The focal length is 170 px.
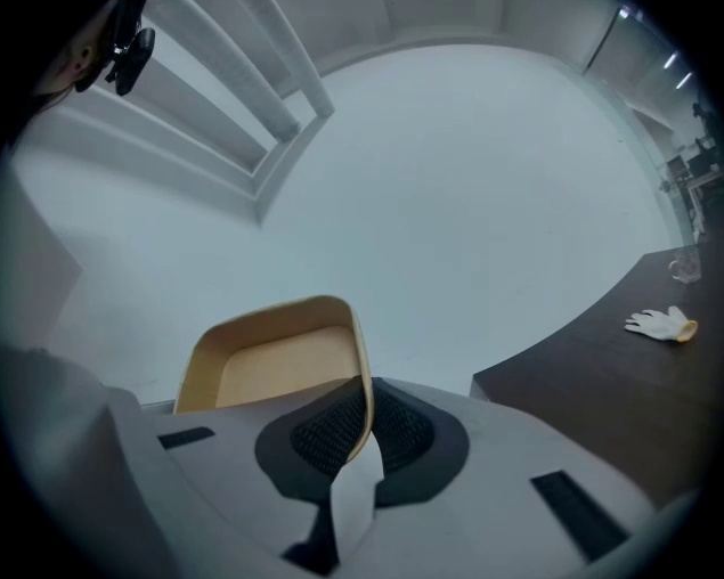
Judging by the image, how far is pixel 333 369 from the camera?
0.130 meters

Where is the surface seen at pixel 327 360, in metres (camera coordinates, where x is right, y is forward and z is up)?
(-0.028, 0.134, -0.058)

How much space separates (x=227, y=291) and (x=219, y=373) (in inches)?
19.52

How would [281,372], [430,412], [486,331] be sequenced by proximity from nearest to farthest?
[430,412]
[281,372]
[486,331]

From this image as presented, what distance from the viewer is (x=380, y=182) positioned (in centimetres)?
58.6

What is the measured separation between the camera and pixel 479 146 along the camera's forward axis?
1.607 ft

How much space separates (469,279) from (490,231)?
7.22 inches

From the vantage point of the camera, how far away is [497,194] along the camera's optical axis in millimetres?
472

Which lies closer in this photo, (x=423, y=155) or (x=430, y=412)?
(x=430, y=412)

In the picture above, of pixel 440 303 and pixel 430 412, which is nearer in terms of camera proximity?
pixel 430 412

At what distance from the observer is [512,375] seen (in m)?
0.417

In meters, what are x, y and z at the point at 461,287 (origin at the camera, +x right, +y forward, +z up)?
(0.315, 0.504, 0.005)

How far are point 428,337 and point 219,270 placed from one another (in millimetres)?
741

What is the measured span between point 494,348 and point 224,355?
675 mm

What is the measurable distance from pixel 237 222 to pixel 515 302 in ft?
3.576

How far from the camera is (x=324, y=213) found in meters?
0.640

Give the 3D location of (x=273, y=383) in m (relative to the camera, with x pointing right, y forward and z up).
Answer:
(-0.078, 0.130, -0.082)

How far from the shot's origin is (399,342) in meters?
0.552

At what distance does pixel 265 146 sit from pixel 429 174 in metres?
0.917

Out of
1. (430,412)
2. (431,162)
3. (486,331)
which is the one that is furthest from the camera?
(431,162)

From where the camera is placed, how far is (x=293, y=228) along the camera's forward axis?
0.677 metres

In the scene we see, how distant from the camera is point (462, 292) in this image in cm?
50.3

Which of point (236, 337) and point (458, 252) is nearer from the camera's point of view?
point (236, 337)
